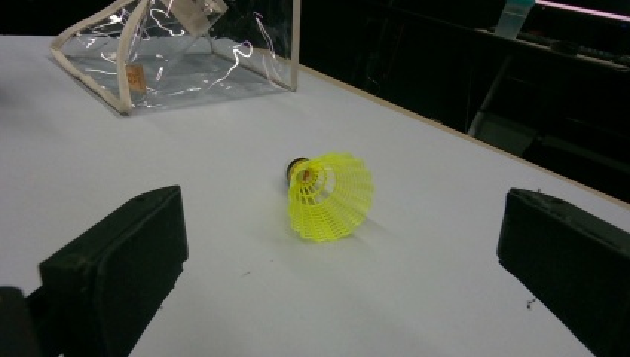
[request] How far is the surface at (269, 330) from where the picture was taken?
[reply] roughly 166 millimetres
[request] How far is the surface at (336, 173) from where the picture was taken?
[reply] roughly 241 millimetres
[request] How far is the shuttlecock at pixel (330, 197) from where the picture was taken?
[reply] roughly 254 millimetres
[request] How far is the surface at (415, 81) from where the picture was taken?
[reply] roughly 1861 millimetres
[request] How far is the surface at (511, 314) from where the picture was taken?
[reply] roughly 207 millimetres
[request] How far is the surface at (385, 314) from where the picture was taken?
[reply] roughly 188 millimetres
